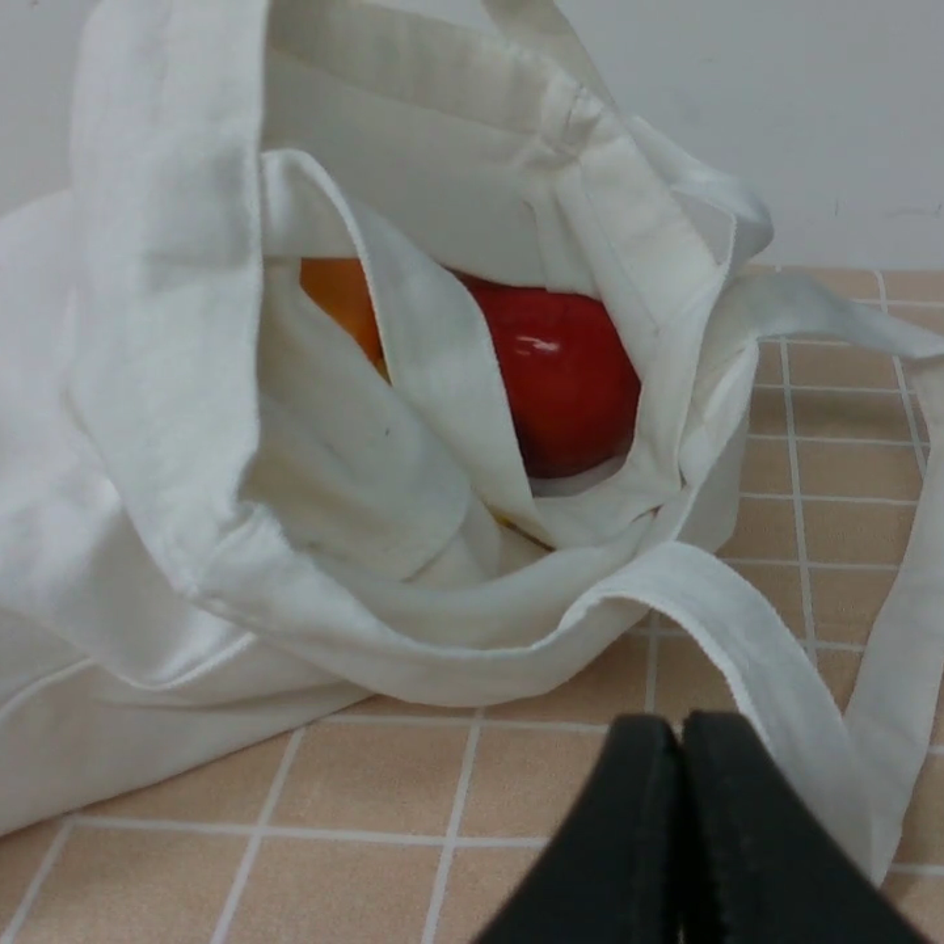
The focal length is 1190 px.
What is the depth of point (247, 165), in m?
0.265
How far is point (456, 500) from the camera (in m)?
0.313
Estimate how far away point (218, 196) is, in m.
0.262
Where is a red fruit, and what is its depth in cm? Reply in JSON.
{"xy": [561, 374], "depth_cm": 39.1}
